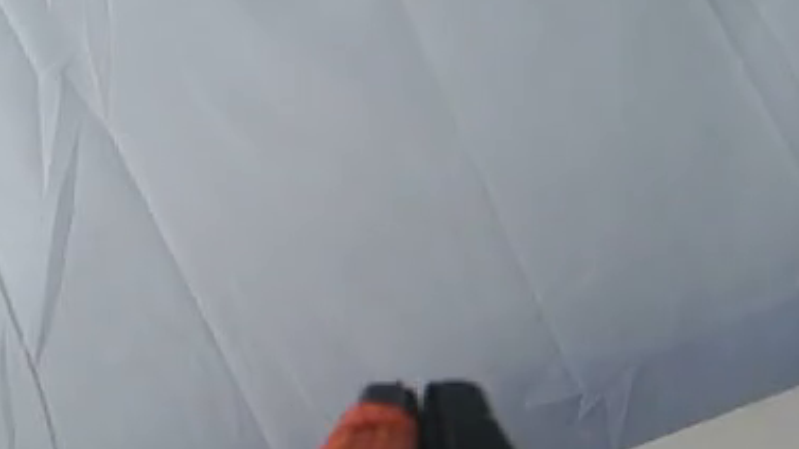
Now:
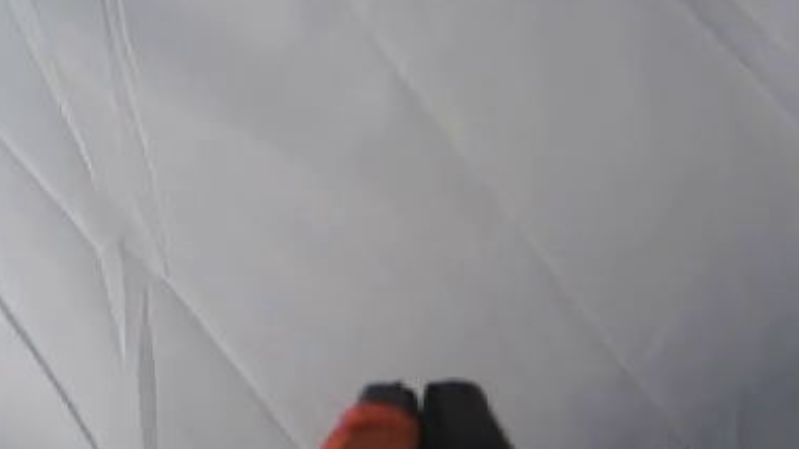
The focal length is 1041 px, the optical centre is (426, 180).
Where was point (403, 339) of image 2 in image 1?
[331, 232]
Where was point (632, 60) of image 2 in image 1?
[622, 7]
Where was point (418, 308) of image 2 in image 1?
[353, 205]
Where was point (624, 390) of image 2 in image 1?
[534, 327]
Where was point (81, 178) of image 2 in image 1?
out of view
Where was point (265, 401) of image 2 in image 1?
[180, 263]
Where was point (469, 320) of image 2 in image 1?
[401, 228]
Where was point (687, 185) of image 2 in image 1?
[644, 143]
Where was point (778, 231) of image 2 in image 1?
[719, 207]
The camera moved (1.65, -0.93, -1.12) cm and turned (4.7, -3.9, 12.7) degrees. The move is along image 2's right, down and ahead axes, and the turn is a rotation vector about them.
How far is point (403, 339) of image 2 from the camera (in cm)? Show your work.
Match in image 1: (331, 232)
Lens distortion: small
Corrected for the turn = (331, 232) rotated by (-4.7, 3.9, -12.7) degrees = (424, 329)
Parallax in x = 424 - 403 = 21 px
Pixels from centre = 424 - 426 = -2 px
Depth = (focal length × move right - pixels from centre × move ahead) / parallax = (1041 × 1.65 - (-2) × (-1.12)) / 21 = (1717.65 - 2.24) / 21 = 1715.41 / 21 = 81.7 cm
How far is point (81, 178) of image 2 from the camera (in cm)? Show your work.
Match in image 1: out of view, so can't triangulate
Depth by eye ≈ 83.4 cm
